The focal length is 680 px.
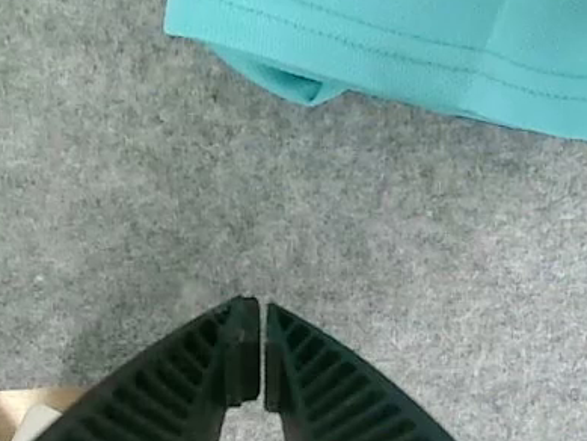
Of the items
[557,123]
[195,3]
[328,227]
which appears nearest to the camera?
[195,3]

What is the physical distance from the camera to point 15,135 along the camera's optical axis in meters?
0.223

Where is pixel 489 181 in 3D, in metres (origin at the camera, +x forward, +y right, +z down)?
(0.241, 0.070, -0.014)

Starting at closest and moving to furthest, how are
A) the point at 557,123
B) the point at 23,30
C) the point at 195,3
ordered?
the point at 195,3
the point at 557,123
the point at 23,30

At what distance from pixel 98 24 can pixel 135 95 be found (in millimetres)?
24

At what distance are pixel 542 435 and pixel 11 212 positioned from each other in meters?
0.219

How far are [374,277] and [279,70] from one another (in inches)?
3.47

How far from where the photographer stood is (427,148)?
235 millimetres

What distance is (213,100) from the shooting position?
0.224 m

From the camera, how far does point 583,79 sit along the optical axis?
0.617 feet

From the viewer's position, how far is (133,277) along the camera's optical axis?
0.240 m

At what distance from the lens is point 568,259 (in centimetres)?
25.3

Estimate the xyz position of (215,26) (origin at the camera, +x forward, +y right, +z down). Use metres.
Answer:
(0.172, -0.020, -0.049)

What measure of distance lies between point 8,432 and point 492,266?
190mm

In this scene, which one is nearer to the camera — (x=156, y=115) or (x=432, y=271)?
(x=156, y=115)

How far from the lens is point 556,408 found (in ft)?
0.892

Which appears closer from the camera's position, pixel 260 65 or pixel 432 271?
pixel 260 65

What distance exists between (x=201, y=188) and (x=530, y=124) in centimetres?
10.8

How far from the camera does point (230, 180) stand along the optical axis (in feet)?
0.764

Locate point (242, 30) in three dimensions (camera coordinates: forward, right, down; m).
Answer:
(0.174, -0.013, -0.049)

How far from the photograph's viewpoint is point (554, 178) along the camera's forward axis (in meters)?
0.243

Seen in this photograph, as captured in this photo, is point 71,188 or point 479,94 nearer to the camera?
point 479,94

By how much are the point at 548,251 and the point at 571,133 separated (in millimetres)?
71
